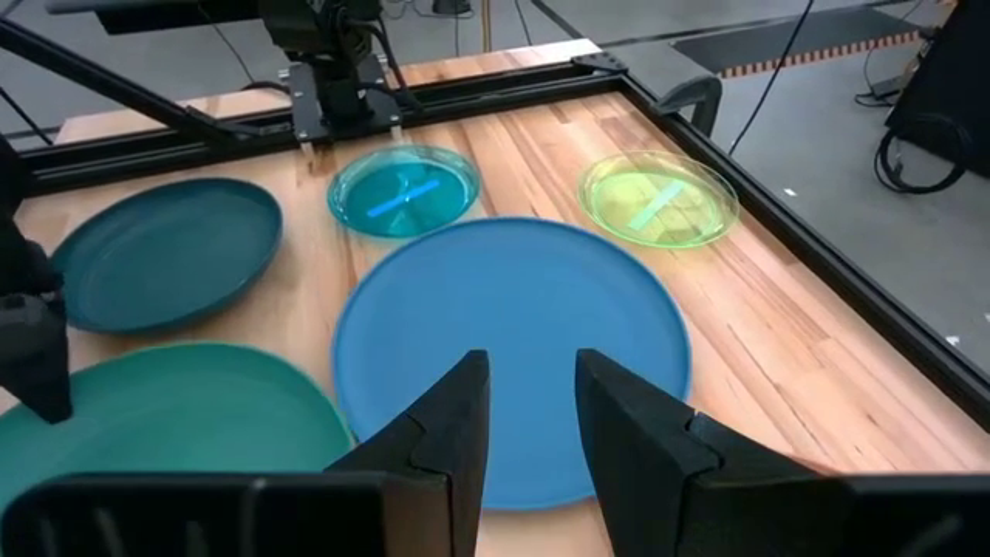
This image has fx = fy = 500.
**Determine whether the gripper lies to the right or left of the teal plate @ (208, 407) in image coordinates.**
right

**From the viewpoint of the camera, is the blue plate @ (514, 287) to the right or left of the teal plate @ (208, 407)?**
right

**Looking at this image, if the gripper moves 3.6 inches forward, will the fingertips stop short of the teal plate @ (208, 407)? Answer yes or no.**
Yes

